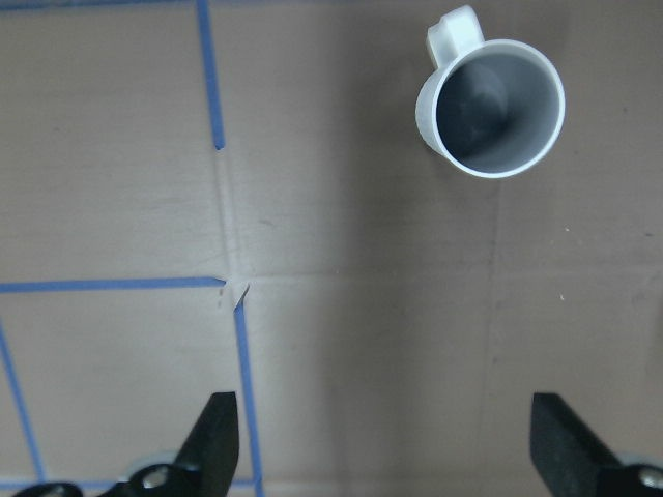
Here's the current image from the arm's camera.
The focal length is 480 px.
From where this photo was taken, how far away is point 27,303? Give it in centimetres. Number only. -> 42.8
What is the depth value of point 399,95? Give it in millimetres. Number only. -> 363
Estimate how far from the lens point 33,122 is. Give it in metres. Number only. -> 0.377
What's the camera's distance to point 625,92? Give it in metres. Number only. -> 0.359
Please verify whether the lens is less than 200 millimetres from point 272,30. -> No
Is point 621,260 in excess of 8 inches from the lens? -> Yes
